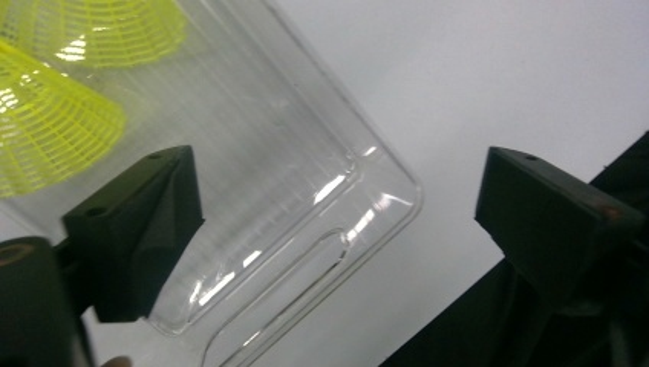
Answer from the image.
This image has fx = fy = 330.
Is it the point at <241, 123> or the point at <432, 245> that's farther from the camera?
point at <432, 245>
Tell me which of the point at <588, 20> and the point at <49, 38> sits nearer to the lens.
point at <49, 38>
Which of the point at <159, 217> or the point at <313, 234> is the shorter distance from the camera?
point at <159, 217>
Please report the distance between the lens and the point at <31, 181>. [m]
0.150
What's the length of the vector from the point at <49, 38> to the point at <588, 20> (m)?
0.295
